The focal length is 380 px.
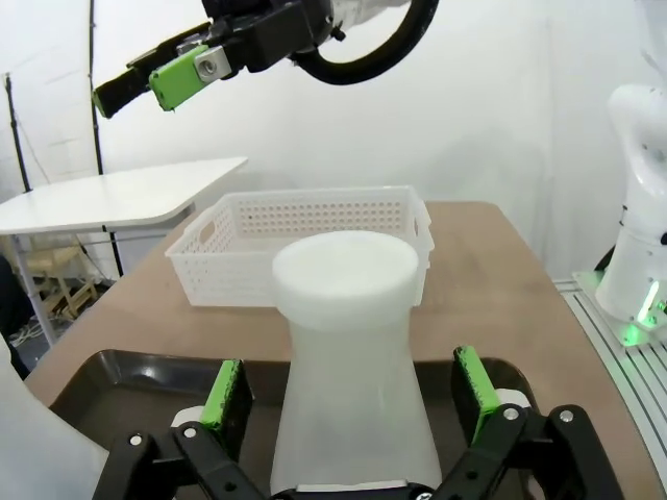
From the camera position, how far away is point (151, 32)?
1.349 m

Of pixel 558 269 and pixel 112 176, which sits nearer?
pixel 112 176

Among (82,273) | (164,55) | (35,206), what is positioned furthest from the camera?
(82,273)

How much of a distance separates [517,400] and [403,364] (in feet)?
0.139

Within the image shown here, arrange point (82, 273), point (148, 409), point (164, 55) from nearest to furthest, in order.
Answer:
point (164, 55), point (148, 409), point (82, 273)

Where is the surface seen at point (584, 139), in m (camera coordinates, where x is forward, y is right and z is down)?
(1.208, 0.987, -0.457)

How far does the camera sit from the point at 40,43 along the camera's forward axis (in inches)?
55.63

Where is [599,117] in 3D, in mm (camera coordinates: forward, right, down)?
(1143, 1039, -538)

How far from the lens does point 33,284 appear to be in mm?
1219

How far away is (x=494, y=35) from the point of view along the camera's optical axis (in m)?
1.144

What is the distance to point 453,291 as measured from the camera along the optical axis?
1.355 ft

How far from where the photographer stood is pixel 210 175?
105.2 centimetres

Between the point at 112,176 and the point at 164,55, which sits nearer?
the point at 164,55

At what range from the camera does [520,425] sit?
0.086 m

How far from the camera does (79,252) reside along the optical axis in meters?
2.041

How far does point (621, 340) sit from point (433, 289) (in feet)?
1.310

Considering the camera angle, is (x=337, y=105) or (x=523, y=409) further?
(x=337, y=105)

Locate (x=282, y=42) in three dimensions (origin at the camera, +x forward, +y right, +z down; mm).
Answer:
(187, -28, -119)

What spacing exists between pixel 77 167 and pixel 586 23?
2.532m

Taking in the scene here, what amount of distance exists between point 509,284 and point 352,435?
0.355 metres

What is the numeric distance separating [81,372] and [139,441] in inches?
10.68

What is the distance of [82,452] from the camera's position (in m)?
0.134

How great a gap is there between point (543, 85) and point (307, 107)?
0.916 metres
